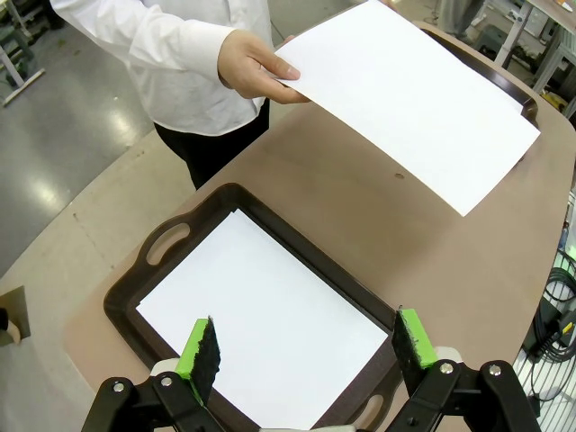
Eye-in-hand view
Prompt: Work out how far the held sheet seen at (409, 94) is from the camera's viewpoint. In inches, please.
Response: 13.1 in.

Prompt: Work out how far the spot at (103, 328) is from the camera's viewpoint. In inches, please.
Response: 16.9 in.

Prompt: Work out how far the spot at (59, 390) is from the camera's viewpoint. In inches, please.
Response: 41.7 in.

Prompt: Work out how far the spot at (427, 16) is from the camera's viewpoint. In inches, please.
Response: 88.4 in.

